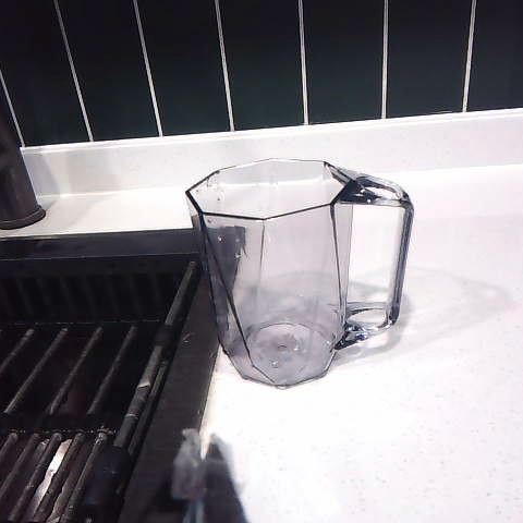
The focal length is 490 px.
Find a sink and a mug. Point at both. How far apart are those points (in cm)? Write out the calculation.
Sink: at (37, 361), depth ≈ 40.8 cm
Mug: at (292, 274), depth ≈ 23.1 cm
Offset across the image ≈ 20.8 cm
Depth offset = 40.8 − 23.1 = 17.7 cm
Total distance = √(offset across the image² + depth offset²) = √(20.8² + 17.7²) = 27.3 cm
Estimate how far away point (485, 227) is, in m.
0.40
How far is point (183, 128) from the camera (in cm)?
52.5
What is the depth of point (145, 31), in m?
0.48
